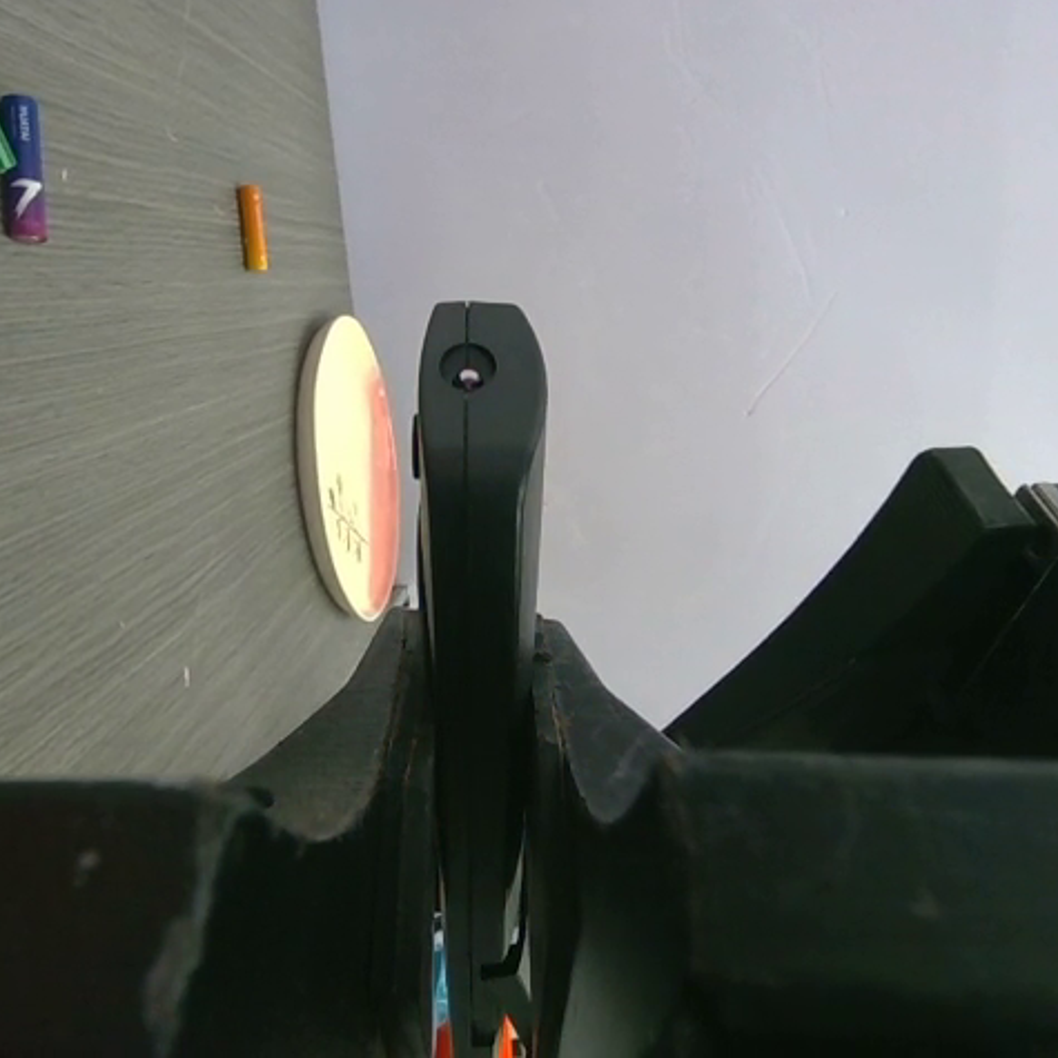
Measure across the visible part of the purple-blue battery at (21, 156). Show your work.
Physical size ≈ 4.4 cm
Edge pixels: (17, 94), (27, 240)
Size in the image = √((27 − 17)² + (240 − 94)²) = 146 px
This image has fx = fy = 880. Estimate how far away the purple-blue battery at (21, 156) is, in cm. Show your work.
Depth = focal length × physical size / size in the image = 880 × 4.4 / 146 = 26.5 cm
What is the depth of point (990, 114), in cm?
63.3
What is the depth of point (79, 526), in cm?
29.2
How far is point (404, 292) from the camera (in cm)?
69.8
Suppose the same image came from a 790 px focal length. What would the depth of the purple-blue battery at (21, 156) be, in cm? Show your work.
Depth = focal length × physical size / size in the image = 790 × 4.4 / 146 = 23.8 cm
